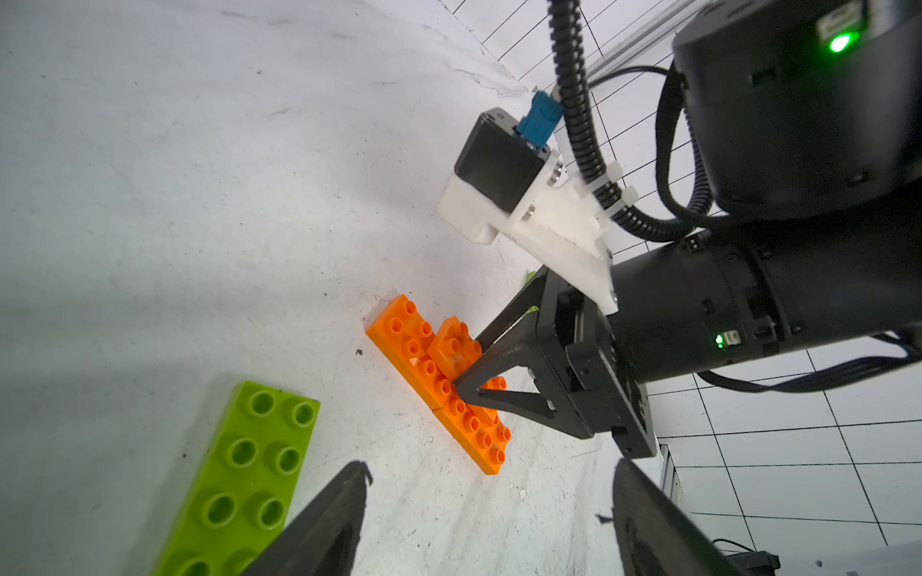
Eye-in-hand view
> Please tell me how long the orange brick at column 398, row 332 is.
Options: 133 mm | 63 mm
63 mm
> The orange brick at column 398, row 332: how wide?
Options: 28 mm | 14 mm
28 mm
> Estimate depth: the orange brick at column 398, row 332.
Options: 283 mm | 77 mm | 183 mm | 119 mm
183 mm
